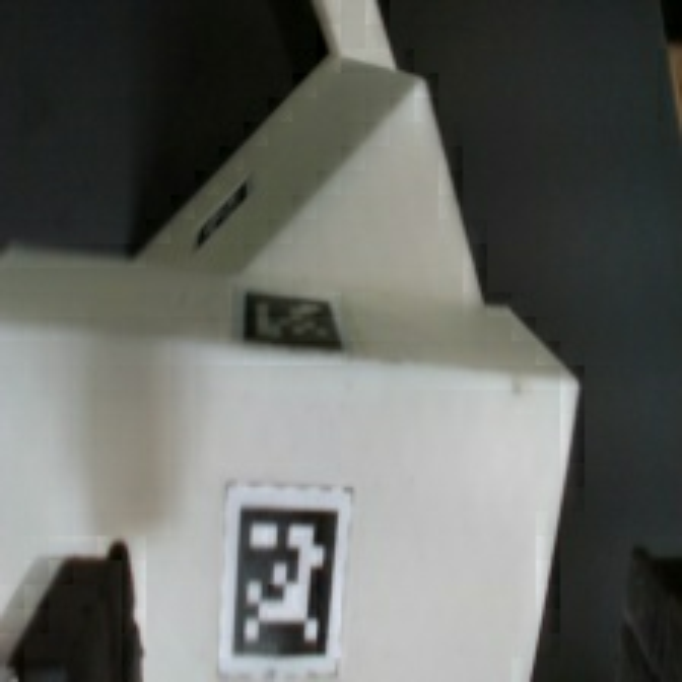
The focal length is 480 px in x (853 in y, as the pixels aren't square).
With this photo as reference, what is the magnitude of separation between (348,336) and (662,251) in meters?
0.278

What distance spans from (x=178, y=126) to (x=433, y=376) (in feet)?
0.589

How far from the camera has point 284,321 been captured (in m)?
0.102

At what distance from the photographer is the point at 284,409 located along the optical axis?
92 mm

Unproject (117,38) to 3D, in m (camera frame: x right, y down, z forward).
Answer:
(-0.105, -0.077, 0.222)

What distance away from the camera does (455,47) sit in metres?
0.251

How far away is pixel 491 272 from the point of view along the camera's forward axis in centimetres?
27.9

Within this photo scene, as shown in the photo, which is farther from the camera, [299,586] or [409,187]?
[409,187]

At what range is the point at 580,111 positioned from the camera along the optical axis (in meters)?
0.270

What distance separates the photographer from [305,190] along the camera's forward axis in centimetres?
12.4

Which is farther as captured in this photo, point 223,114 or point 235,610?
point 223,114

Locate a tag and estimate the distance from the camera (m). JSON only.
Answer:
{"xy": [287, 573], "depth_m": 0.098}

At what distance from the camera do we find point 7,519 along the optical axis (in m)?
0.085

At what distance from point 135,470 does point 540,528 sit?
85 mm

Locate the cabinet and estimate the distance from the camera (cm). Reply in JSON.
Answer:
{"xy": [366, 336], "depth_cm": 10.3}

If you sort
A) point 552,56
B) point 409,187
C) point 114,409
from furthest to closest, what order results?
point 552,56 → point 409,187 → point 114,409

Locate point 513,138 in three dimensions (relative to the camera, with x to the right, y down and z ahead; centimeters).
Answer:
(9.2, -6.1, 26.6)

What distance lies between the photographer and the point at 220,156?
0.784 ft

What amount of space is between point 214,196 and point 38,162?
0.303ft
